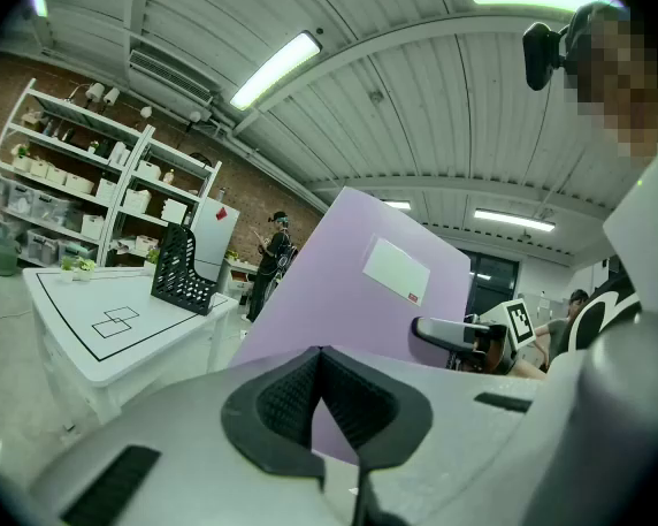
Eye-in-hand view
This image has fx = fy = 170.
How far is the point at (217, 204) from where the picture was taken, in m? 2.075
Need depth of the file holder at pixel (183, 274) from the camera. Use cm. 56.7
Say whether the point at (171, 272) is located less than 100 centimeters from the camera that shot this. Yes.
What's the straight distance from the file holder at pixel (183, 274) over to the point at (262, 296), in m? 1.961
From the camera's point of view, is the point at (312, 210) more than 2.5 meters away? Yes.
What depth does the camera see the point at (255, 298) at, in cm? 239.4
